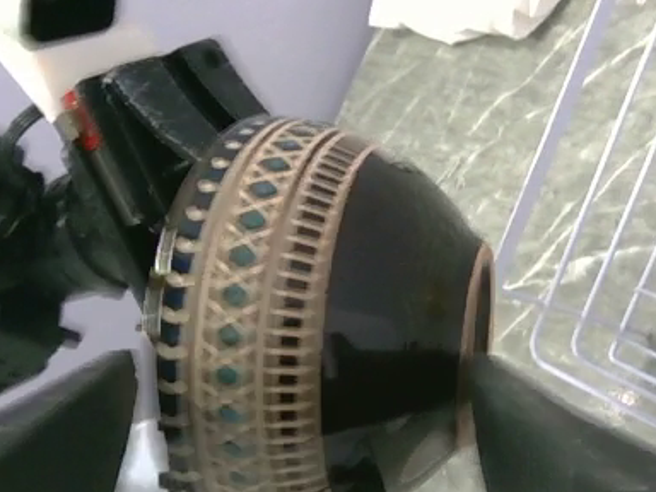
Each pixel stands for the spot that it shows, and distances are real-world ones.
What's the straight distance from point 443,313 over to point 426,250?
around 0.6 in
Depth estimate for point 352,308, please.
around 5.3 in
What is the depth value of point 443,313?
around 5.8 in
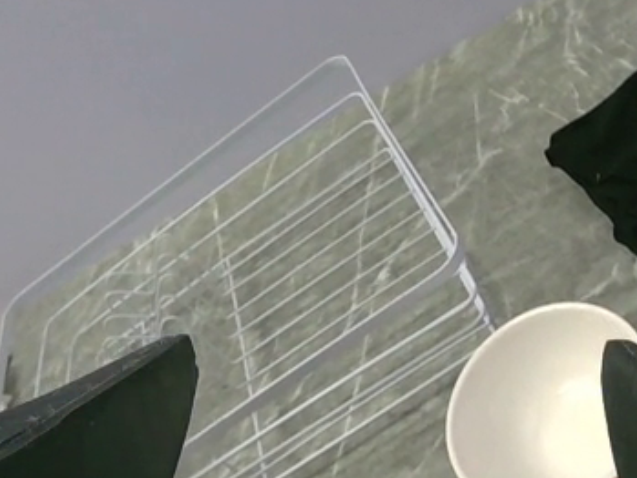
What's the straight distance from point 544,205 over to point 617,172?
around 3.1 in
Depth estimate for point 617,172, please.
around 18.5 in
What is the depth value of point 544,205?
around 21.4 in
